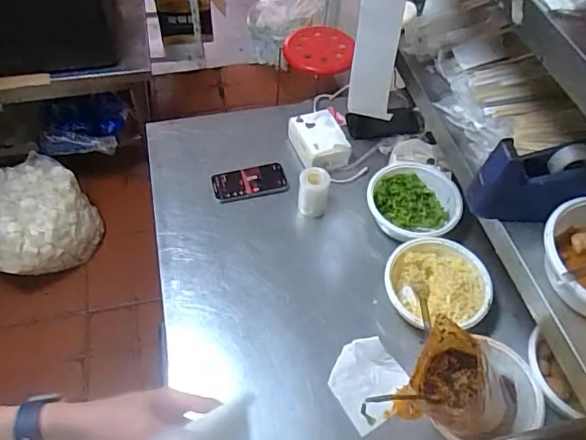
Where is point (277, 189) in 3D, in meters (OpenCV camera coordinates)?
(-0.031, -0.060, 1.025)

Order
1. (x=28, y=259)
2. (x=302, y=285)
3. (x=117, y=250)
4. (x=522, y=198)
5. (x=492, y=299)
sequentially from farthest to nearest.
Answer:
1. (x=117, y=250)
2. (x=28, y=259)
3. (x=302, y=285)
4. (x=492, y=299)
5. (x=522, y=198)

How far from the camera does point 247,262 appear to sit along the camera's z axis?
941mm

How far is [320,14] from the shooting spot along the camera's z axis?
264.7cm

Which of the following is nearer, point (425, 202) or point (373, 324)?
point (373, 324)

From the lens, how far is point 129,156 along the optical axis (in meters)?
2.06

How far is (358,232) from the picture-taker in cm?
98.0

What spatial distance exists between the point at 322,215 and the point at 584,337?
49.9cm

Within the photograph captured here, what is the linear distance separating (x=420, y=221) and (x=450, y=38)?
0.34 meters

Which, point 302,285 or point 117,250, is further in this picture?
point 117,250

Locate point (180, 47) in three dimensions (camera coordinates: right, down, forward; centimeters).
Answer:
(-59.7, -91.7, 274.9)

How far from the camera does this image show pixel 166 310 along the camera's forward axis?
876mm

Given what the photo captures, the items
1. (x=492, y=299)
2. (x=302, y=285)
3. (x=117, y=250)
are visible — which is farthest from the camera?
(x=117, y=250)

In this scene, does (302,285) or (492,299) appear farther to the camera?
(302,285)

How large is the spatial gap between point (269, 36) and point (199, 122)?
170.9 centimetres

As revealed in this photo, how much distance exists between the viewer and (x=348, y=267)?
93.6 centimetres

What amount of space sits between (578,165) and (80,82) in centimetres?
156.6

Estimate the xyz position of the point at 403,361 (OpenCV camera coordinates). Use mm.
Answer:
(179, 229, 836)

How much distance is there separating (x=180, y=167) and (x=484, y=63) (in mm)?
617

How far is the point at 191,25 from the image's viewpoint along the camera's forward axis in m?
2.69

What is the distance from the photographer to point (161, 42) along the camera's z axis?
2.70 meters

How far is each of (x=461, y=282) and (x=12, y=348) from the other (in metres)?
1.54

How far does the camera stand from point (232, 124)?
1.15 metres
